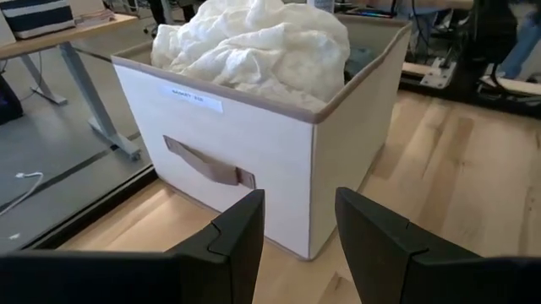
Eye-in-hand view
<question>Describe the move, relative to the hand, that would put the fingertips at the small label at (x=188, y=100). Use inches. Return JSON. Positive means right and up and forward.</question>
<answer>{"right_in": -4.0, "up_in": 0.4, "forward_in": 7.8}</answer>
